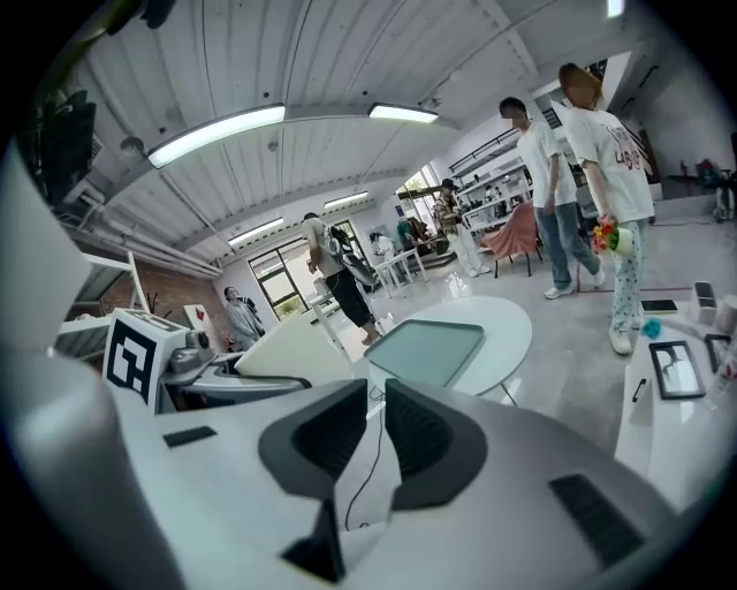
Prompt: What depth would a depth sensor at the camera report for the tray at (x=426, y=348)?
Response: 0.46 m.

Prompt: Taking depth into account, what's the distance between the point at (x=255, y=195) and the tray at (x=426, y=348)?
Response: 3.44 m.

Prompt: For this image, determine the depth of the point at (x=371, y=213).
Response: 4.82 m.

